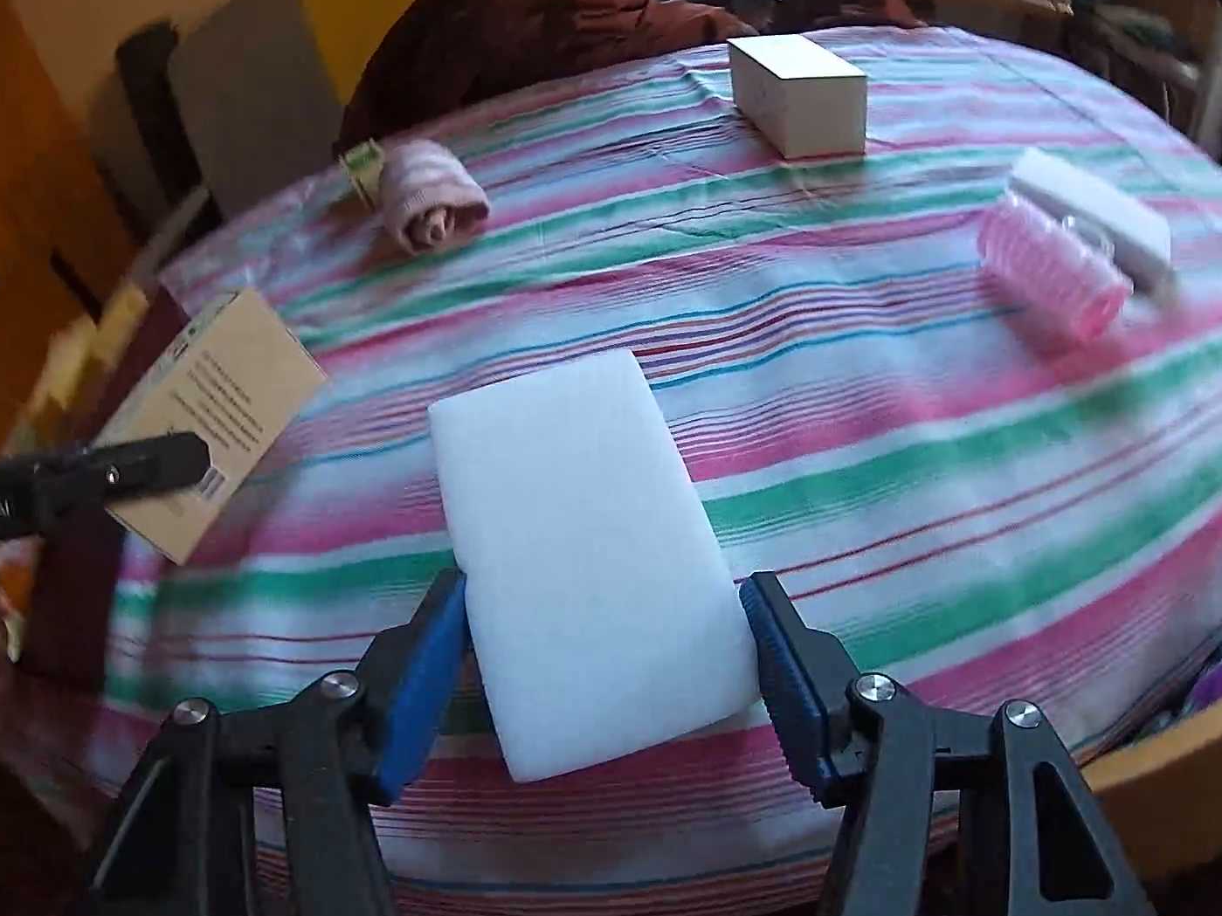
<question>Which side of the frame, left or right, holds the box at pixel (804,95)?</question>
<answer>right</answer>
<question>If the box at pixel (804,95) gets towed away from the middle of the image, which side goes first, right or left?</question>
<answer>right</answer>
